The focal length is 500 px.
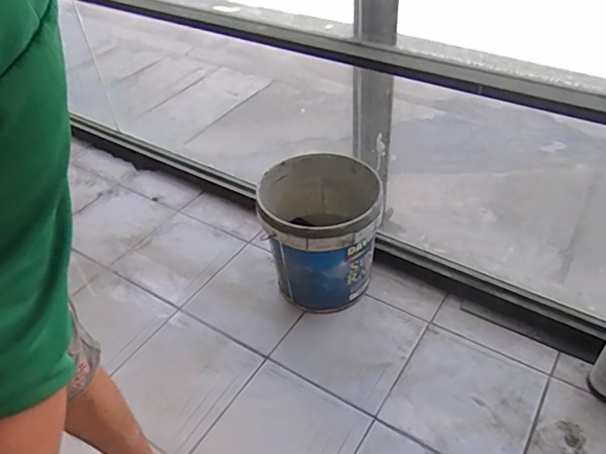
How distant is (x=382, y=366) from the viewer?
1.222m

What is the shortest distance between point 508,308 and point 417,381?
32.8 centimetres

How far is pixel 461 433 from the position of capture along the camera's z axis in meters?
1.061

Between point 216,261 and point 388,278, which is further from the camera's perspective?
point 216,261

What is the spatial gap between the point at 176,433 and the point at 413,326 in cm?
63.2

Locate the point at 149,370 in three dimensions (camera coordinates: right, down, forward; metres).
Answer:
(-0.380, 0.356, 1.256)

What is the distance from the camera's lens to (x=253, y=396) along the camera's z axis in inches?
46.88

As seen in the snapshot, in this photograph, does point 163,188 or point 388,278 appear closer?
point 388,278

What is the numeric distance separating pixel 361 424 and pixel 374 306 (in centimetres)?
33.9

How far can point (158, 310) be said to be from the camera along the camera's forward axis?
1.403m

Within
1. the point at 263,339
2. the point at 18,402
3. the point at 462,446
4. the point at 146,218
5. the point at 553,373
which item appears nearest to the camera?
the point at 18,402

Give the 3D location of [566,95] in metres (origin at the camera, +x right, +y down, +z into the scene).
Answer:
(0.511, -0.256, 0.953)

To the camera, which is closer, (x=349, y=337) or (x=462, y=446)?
(x=462, y=446)

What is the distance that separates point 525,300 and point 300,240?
0.618 meters

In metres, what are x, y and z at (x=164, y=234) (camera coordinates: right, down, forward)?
(-0.473, 0.025, 1.727)

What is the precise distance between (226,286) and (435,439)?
0.745m

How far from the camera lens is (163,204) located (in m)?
1.808

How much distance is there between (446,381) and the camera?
3.852ft

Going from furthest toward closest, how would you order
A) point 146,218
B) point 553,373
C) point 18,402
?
point 146,218, point 553,373, point 18,402

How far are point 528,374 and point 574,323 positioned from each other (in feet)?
0.593

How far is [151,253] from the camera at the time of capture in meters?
1.691

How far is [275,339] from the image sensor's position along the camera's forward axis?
130.8 cm

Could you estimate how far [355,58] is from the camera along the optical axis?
114.6 centimetres
